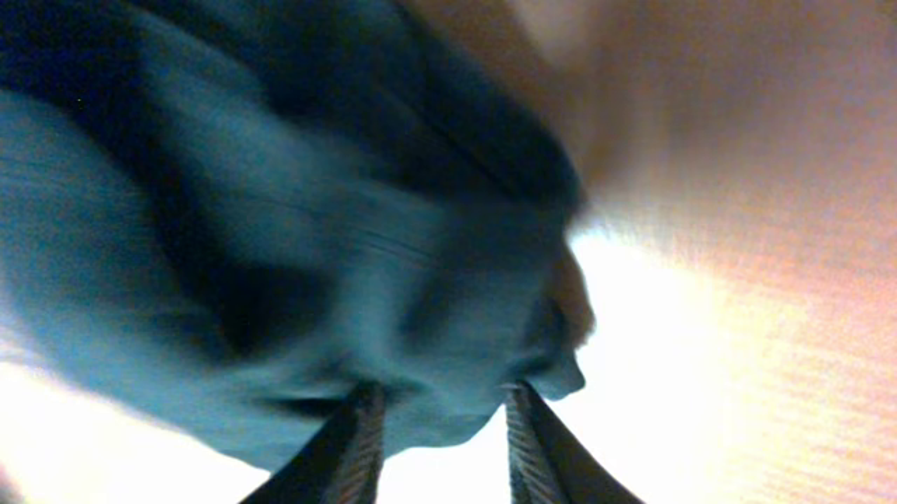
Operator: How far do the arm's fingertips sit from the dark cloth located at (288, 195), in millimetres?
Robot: I estimate 67 millimetres.
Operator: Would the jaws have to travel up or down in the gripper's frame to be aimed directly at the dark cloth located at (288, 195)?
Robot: Move up.
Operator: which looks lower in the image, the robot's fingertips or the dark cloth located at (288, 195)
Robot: In the image, the robot's fingertips appear lower than the dark cloth located at (288, 195).
